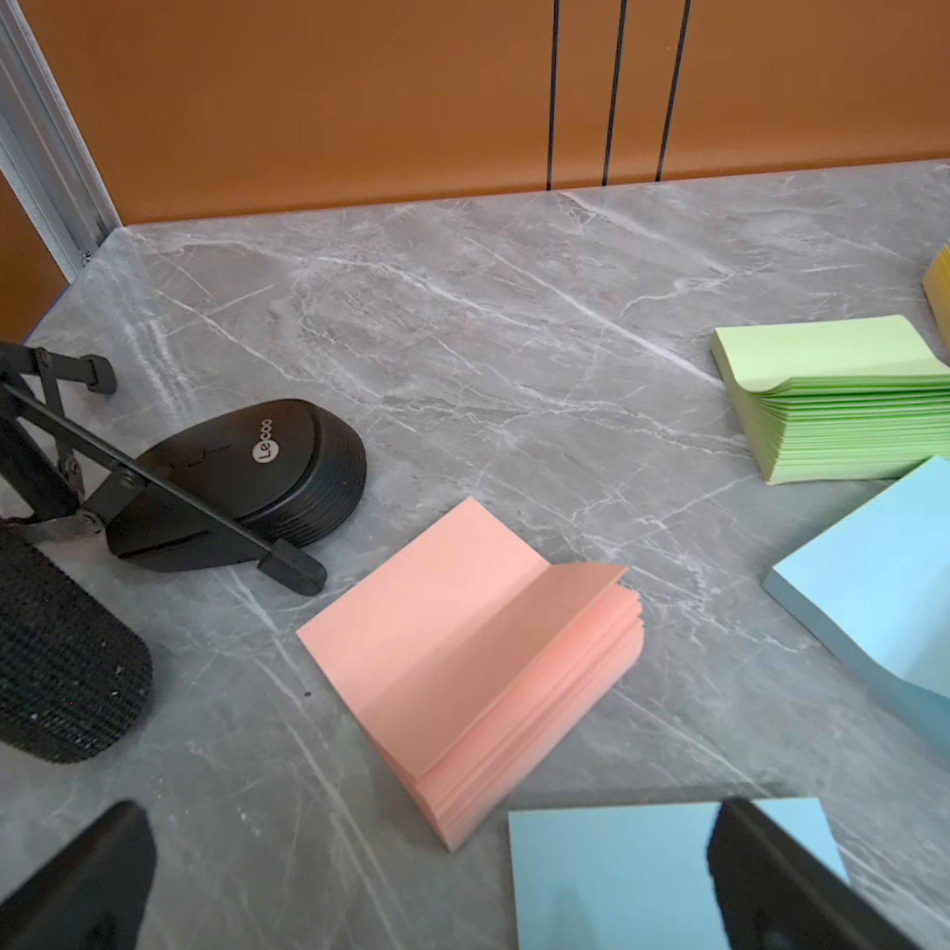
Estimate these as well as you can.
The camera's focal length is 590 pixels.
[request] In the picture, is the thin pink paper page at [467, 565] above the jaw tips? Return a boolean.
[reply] True
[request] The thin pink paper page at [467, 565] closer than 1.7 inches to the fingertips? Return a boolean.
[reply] False
